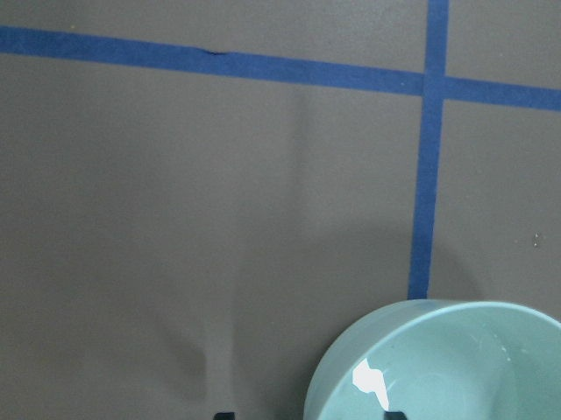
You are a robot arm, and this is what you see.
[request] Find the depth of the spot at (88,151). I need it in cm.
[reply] ~15.5 cm
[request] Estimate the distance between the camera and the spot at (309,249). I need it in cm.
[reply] ~17.0 cm
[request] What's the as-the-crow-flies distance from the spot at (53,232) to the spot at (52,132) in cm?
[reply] ~3.8 cm
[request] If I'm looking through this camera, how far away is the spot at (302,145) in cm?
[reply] ~16.8 cm
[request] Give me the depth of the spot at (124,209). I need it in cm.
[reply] ~15.8 cm
